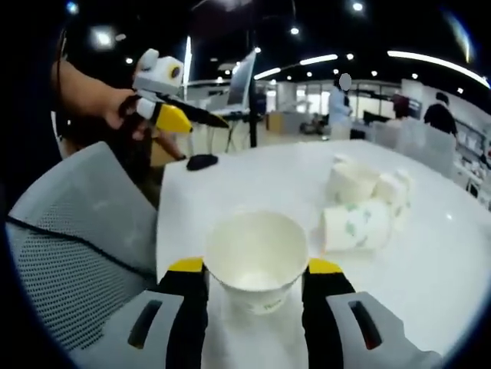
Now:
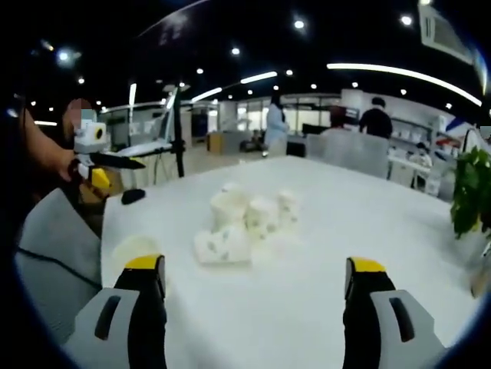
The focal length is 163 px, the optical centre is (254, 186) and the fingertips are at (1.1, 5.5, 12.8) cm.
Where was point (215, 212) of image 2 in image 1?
[340, 185]
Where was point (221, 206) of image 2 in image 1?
[352, 177]
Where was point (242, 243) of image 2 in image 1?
[385, 224]
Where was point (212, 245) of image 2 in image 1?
[352, 226]
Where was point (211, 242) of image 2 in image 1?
[350, 222]
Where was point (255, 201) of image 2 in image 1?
[383, 175]
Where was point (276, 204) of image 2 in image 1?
[402, 184]
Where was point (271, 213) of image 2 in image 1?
[400, 192]
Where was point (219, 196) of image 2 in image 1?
[339, 166]
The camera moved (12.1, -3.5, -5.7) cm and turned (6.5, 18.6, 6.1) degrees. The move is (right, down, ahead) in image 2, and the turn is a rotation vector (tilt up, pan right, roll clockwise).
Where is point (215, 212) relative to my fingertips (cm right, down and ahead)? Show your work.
In image 1: (340, 185)
Lens distortion: too large to triangulate
Depth ≈ 28.6 cm
Right of the camera ≈ -7.0 cm
Down from the camera ≈ 4.7 cm
Offset = (right, down, depth) - fingertips = (-7.0, 4.7, 28.6) - (1.1, 5.5, 12.8) = (-8.1, -0.8, 15.8) cm
Is that point where the fingertips would close? no
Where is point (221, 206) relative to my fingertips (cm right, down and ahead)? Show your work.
In image 1: (352, 177)
Lens distortion: too large to triangulate
Depth ≈ 28.6 cm
Right of the camera = (x - centre x) × depth / focal length = (221 - 254) × 28.6 / 163 = -5.8 cm
Down from the camera = (y - centre y) × depth / focal length = (206 - 186) × 28.6 / 163 = 3.5 cm
Offset = (right, down, depth) - fingertips = (-5.8, 3.5, 28.6) - (1.1, 5.5, 12.8) = (-6.9, -2.0, 15.8) cm
Is that point where the fingertips would close? no
